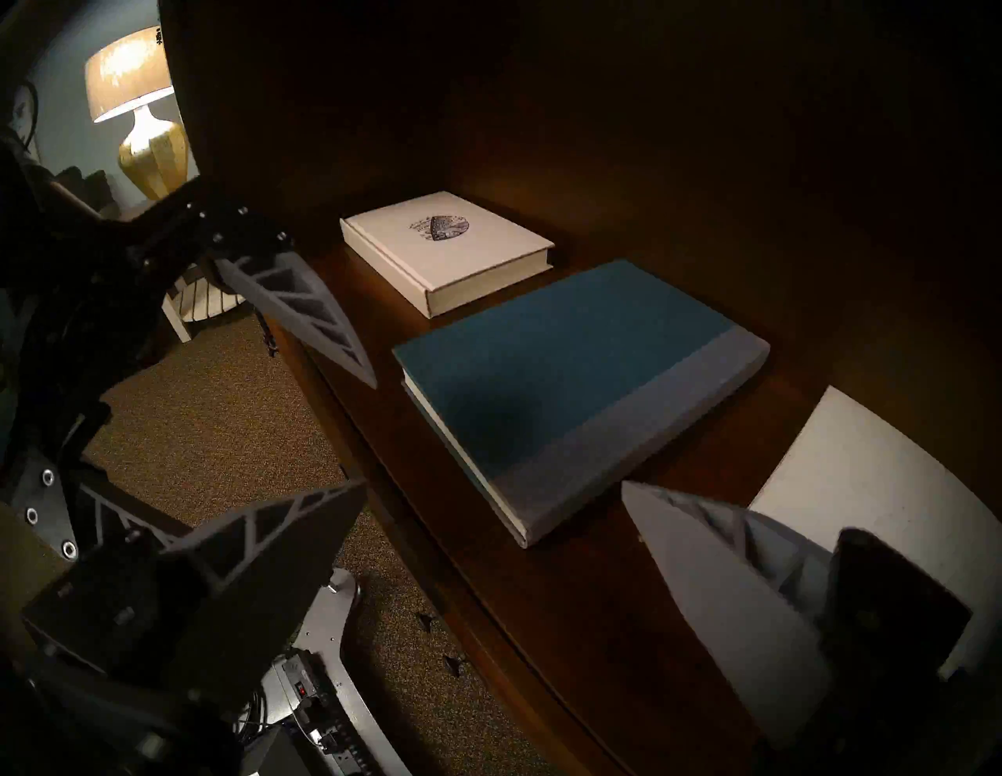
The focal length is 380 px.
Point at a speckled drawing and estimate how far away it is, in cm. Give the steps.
Position in the image: (436, 227)
Opposite edges: (417, 231), (468, 222)
Apparent size = √((468 - 417)² + (231 - 222)²) = 52 px
True size ≈ 6.2 cm
Distance from the camera = focal length · true size / apparent size = 380 · 6.2 / 52 = 45.3 cm
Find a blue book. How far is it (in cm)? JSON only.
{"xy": [558, 386], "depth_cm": 25.0}
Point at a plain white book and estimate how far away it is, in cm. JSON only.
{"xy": [850, 470], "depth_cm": 20.2}
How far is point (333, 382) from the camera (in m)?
0.306
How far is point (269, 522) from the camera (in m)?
0.076
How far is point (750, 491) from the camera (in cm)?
22.0
